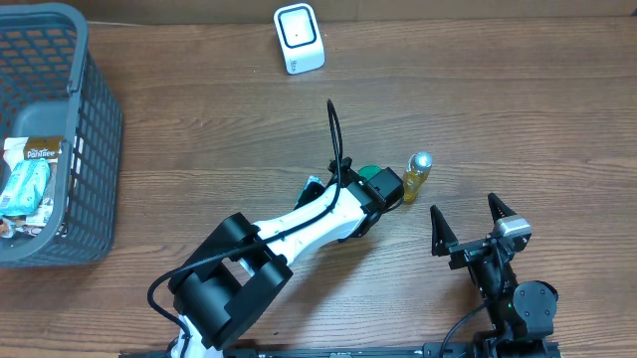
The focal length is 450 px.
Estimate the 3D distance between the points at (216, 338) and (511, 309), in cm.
38.3
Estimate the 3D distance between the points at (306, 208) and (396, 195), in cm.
22.9
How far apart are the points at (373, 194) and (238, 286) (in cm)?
23.7
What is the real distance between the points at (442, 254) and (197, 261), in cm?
38.3
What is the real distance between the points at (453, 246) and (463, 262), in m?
0.028
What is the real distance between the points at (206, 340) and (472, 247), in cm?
40.6
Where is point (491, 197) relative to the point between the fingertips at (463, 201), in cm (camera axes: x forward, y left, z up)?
0.3, -4.7, 0.6
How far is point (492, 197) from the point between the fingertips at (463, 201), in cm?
4.8
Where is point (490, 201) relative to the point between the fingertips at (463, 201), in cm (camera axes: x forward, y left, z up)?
0.9, -4.8, 0.0
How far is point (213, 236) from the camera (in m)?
0.473
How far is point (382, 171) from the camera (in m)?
0.716
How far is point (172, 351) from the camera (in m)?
0.648
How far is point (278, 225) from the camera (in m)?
0.505
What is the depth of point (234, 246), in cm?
46.6
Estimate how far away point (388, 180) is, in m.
0.710
